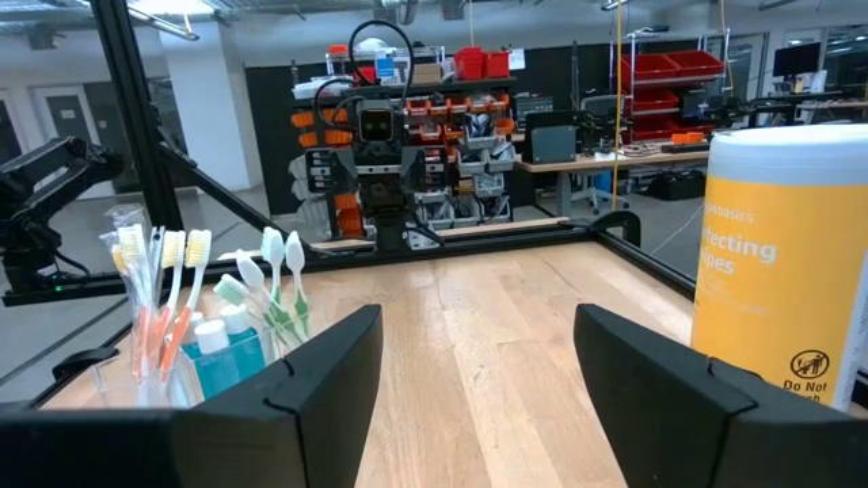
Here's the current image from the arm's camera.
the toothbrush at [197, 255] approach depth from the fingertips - 23.4 centimeters.
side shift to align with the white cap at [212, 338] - Left 19.1 centimeters.
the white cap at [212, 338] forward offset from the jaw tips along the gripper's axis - 20.4 centimeters.
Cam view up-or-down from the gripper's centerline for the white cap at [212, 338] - Down.
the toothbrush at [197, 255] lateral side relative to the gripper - Left.
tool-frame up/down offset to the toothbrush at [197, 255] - Down 7.6 centimeters.
